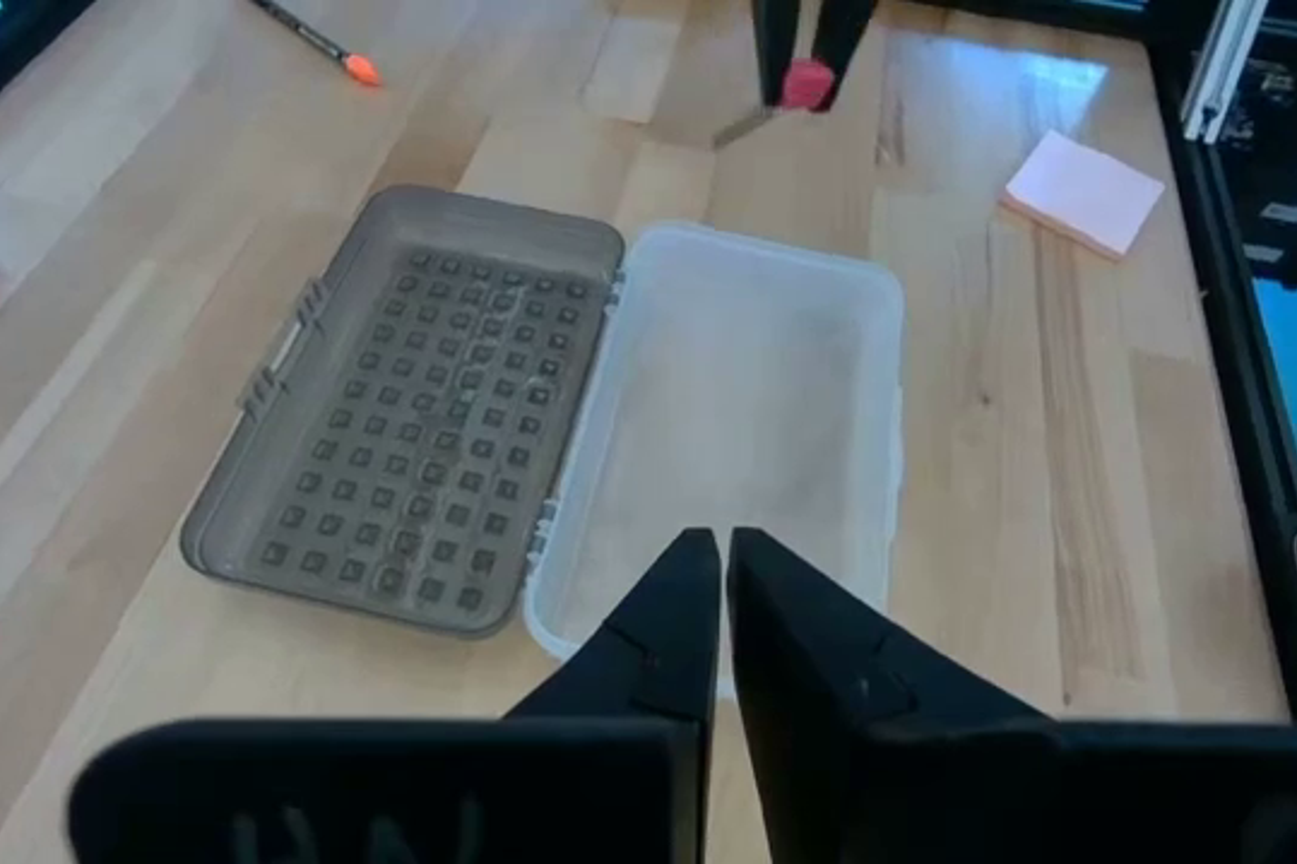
Prompt: Which side edge of the image is the lid not close to, left or right? Answer in JSON.
Response: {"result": "right"}

Prompt: Should the camera pan left to bring the lid to the centre of the shot? Answer in JSON.
Response: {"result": "yes"}

